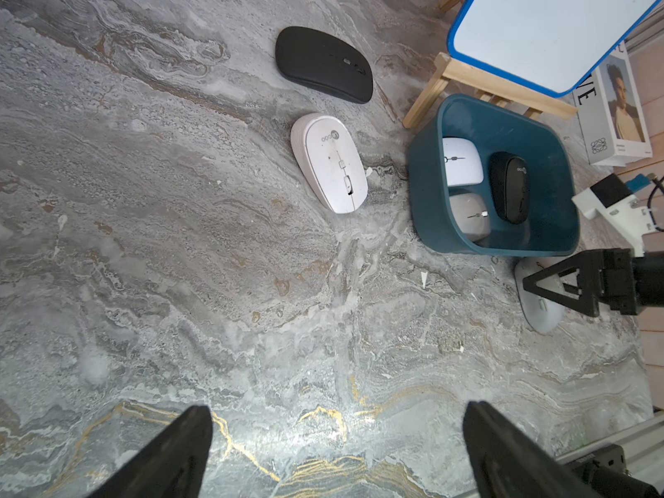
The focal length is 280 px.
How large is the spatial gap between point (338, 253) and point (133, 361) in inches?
7.15

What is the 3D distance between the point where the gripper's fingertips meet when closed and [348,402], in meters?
0.183

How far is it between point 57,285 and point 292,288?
6.39 inches

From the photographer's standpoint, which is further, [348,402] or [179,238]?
[348,402]

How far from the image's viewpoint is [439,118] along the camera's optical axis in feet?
0.909

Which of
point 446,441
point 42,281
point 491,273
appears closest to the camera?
point 42,281

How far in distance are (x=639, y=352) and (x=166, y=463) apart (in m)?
0.745

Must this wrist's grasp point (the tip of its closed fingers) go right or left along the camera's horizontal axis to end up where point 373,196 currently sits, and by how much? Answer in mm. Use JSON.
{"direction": "right", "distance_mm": 44}

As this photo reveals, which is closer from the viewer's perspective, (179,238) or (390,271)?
(179,238)

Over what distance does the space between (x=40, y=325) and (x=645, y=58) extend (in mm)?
1025

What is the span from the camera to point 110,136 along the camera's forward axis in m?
0.218

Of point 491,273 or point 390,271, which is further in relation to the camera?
point 491,273

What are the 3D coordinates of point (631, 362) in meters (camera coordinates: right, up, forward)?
(0.527, -0.187, 0.473)

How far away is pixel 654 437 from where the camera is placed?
18.00 inches

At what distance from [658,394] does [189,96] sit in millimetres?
852

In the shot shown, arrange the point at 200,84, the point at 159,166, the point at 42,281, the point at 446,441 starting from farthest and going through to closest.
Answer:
1. the point at 446,441
2. the point at 200,84
3. the point at 159,166
4. the point at 42,281

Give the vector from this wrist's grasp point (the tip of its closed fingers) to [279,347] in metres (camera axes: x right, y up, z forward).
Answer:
(-0.047, -0.028, 0.147)

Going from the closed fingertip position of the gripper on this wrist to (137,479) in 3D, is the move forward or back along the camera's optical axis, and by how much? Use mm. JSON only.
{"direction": "back", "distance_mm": 34}

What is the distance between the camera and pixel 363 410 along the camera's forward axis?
262 mm

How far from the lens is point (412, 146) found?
1.047 ft

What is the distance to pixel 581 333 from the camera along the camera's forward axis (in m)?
0.424

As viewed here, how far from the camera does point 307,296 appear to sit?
0.259 meters

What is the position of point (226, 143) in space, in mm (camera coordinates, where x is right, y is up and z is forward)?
(-93, 88, 253)

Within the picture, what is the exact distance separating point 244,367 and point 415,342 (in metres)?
0.176

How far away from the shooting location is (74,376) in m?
0.187

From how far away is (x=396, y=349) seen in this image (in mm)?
287

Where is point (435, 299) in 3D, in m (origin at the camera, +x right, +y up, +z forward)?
(0.119, -0.055, 0.318)
